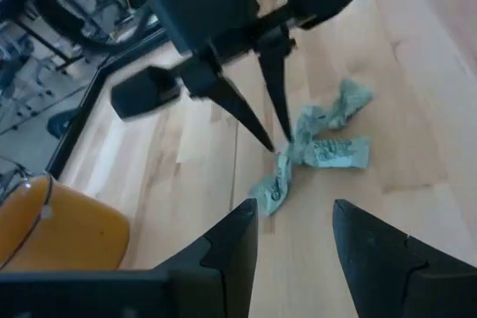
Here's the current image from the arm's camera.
what in-plane offset gets the end effector aligned with the amber cup at pixel x=47, y=230 in the wrist cam view
A rough figure will do. 0.20 m to the left / 0.08 m down
Please estimate how far the amber cup at pixel x=47, y=230 lies ahead of the gripper tips along its pointing axis. A rough figure will do. 0.11 m
